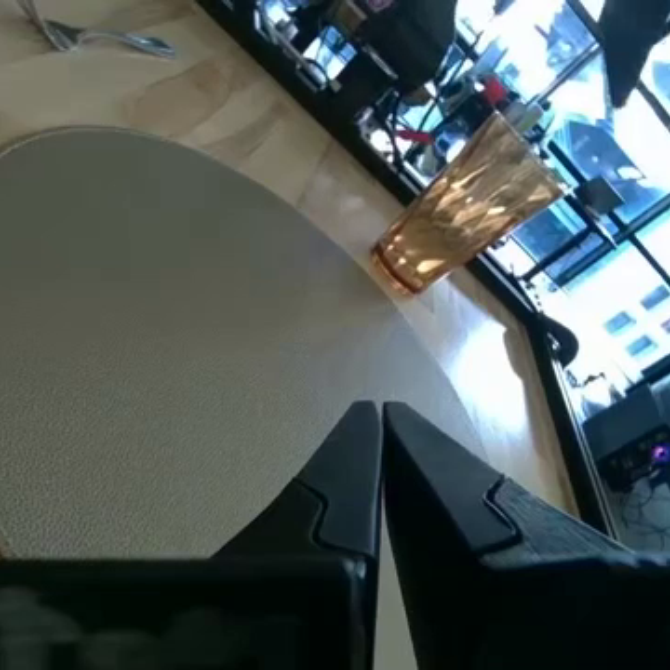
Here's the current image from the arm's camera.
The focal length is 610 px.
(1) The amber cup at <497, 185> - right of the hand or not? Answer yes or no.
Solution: yes
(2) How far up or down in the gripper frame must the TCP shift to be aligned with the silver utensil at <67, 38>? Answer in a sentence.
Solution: That's 3.9 in up, gripper frame.
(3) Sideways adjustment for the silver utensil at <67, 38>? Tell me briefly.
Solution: About 7.4 in left, I think.
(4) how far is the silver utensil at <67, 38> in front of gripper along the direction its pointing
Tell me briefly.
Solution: Roughly 13.5 in.
